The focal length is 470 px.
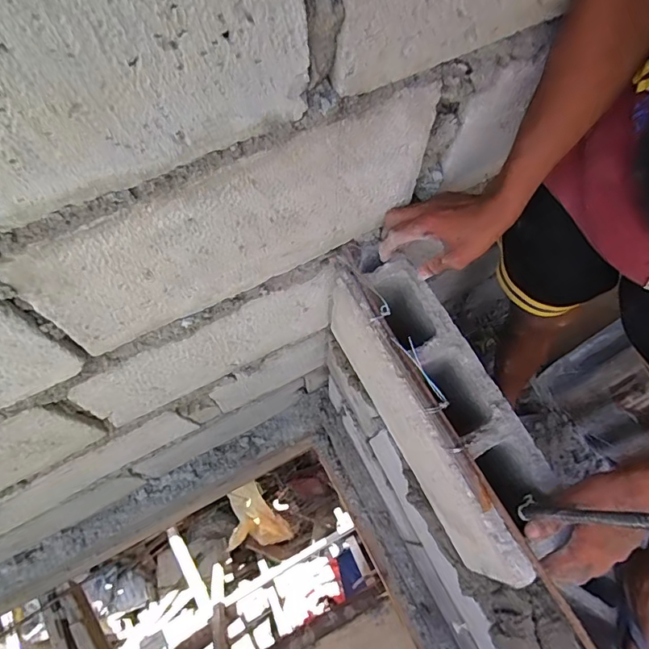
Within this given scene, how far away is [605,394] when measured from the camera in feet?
3.507

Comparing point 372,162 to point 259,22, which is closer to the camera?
point 259,22

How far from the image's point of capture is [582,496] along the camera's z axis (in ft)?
1.431

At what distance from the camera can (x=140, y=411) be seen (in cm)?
70.6

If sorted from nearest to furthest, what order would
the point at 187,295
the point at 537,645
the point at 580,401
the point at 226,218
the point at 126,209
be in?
the point at 126,209 → the point at 226,218 → the point at 187,295 → the point at 537,645 → the point at 580,401

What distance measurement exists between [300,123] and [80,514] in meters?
1.046

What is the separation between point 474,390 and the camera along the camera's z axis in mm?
551

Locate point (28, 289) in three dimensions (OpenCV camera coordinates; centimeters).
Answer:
(-23.2, -2.7, 37.1)

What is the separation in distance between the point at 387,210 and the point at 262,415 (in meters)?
0.700

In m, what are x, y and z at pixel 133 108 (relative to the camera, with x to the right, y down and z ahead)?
(-0.116, -0.131, 0.286)

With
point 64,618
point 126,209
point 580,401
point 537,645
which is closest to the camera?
point 126,209

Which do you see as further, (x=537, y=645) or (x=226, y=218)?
(x=537, y=645)

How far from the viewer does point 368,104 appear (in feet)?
1.259

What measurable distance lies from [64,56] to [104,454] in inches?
26.36

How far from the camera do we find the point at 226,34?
275mm

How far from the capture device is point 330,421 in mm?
1162

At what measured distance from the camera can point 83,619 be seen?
4.582 ft

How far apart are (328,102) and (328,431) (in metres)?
0.924

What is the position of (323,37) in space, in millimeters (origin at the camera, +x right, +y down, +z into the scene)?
(-1, -192, 316)

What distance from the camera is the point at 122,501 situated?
3.593 ft

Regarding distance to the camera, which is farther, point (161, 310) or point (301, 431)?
point (301, 431)

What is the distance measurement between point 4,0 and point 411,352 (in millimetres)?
454

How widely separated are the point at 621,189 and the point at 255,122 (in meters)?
0.365
